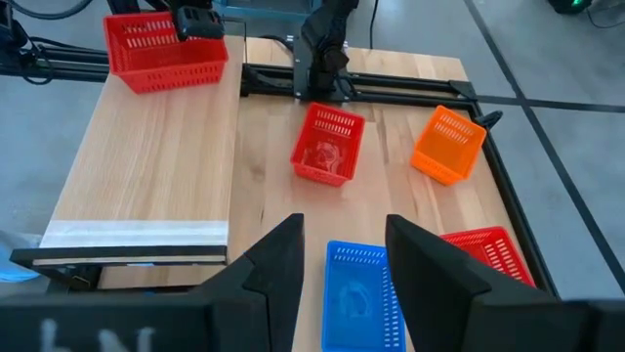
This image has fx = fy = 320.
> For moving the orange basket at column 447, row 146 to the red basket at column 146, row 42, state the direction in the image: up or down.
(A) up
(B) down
A
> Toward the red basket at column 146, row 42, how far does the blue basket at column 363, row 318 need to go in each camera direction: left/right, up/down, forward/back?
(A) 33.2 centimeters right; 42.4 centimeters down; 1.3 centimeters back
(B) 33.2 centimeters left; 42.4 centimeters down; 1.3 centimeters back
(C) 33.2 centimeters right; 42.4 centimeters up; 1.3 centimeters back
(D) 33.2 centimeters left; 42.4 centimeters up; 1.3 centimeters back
D
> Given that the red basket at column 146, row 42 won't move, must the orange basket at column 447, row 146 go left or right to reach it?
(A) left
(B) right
A
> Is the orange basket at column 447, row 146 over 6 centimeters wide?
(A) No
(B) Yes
B
